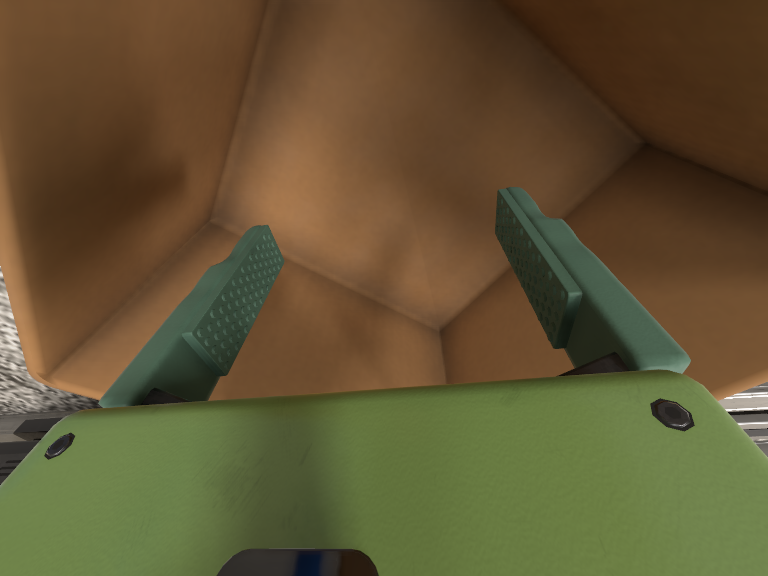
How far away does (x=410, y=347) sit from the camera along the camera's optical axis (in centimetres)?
31.0

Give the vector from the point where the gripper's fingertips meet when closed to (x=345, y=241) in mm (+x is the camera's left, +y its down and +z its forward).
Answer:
(35, -16, 146)

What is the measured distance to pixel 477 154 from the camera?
9.27 inches

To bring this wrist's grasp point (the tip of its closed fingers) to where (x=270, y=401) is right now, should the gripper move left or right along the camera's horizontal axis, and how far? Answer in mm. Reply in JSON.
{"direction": "left", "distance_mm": 18}

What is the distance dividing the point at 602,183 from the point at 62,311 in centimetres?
34.9

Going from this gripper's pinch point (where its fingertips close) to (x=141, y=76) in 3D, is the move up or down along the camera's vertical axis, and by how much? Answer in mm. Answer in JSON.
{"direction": "up", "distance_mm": 52}

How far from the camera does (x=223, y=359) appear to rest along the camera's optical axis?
0.102 m

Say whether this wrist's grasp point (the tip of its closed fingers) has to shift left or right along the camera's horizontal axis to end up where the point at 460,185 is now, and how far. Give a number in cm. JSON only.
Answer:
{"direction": "right", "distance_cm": 6.5}

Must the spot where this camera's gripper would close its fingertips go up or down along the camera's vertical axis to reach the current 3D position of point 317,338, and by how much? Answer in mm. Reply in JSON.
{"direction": "down", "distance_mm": 70}

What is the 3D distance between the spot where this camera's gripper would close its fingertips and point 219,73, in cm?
13.1

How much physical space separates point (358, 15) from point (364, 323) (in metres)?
0.231

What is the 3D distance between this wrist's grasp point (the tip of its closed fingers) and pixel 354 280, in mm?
179

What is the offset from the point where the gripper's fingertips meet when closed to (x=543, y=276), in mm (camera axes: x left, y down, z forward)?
(-49, 24, -53)

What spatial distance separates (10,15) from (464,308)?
1.071 ft

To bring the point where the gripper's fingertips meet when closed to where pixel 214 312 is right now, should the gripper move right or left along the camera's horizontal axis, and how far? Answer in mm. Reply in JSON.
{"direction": "left", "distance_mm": 55}

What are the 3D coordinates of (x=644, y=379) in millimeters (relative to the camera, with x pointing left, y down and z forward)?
(-37, 13, 44)

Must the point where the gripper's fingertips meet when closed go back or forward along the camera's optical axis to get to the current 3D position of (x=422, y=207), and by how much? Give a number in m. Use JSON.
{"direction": "forward", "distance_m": 0.121}

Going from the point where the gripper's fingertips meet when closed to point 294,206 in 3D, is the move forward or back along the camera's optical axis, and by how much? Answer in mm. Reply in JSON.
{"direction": "forward", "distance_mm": 125}

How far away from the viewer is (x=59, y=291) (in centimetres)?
12.8

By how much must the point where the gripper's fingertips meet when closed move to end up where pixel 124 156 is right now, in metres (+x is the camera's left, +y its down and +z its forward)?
(0.107, -0.027, -0.017)
